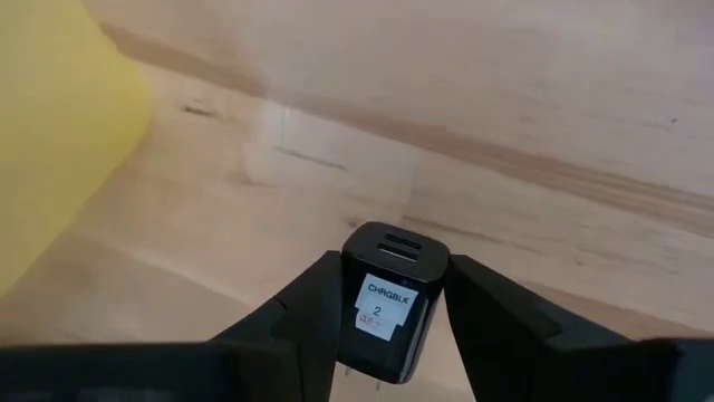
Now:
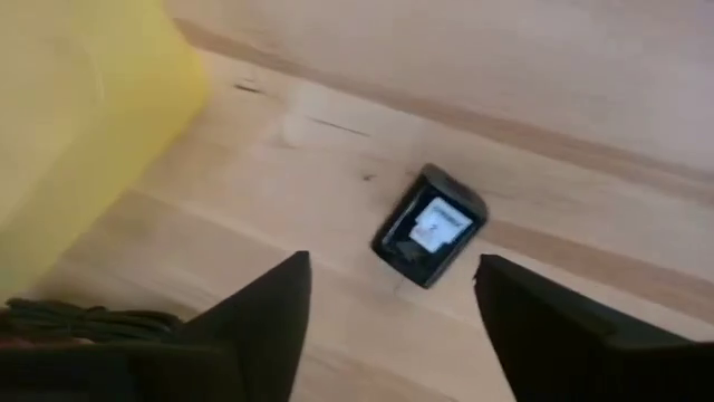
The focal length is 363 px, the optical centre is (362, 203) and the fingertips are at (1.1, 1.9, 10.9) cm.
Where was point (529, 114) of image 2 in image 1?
[560, 144]
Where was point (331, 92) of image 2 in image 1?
[303, 116]
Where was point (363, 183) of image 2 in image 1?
[345, 229]
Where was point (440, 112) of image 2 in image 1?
[442, 141]
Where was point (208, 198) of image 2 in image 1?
[158, 243]
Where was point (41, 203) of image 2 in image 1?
out of view
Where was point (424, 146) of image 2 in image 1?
[422, 184]
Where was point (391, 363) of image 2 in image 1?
out of view
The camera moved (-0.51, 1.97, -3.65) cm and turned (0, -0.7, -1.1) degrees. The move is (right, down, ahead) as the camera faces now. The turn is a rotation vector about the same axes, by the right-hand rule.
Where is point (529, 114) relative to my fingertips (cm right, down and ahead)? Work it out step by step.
Same point in image 1: (560, 144)
Lens distortion: small
Corrected for the turn = (560, 144) rotated by (0, 0.7, 1.1) degrees = (567, 147)
Parallax in x = 567 − 529 = 38 px
Pixels from centre = 567 − 362 = 205 px
Depth = (focal length × move right − pixels from centre × move ahead) ÷ parallax = (363 × (-0.51) − 205 × (-3.65)) ÷ 38 = (-185.13 − (-748.25)) ÷ 38 = 563.12 ÷ 38 = 14.8 cm
Right of the camera = (x − centre x) × depth ÷ focal length = (529 − 362) × 14.8 ÷ 363 = 6.8 cm
Down from the camera = (y − centre y) × depth ÷ focal length = (114 − 203) × 14.8 ÷ 363 = -3.6 cm
From the fingertips = (right, down, depth) − fingertips = (6.8, -3.6, 14.8) − (1.1, 1.9, 10.9) = (5.7, -5.5, 3.9) cm
Between the fingers? no
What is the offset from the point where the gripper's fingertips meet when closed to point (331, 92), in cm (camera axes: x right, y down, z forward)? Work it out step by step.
Same point in image 1: (303, 116)
Lens distortion: small
Corrected for the turn = (303, 116) rotated by (0, 0.7, 1.1) degrees = (309, 115)
Parallax in y = 115 − 92 = 23 px
Pixels from centre = 115 − 203 = -88 px
Depth = (focal length × move down − pixels from centre × move ahead) ÷ parallax = (363 × 1.97 − (-88) × (-3.65)) ÷ 23 = (715.11 − 321.2) ÷ 23 = 393.91 ÷ 23 = 17.1 cm
Right of the camera = (x − centre x) × depth ÷ focal length = (331 − 362) × 17.1 ÷ 363 = -1.5 cm
Down from the camera = (y − centre y) × depth ÷ focal length = (92 − 203) × 17.1 ÷ 363 = -5.2 cm
From the fingertips = (right, down, depth) − fingertips = (-1.5, -5.2, 17.1) − (1.1, 1.9, 10.9) = (-2.6, -7.1, 6.2) cm
Between the fingers? no
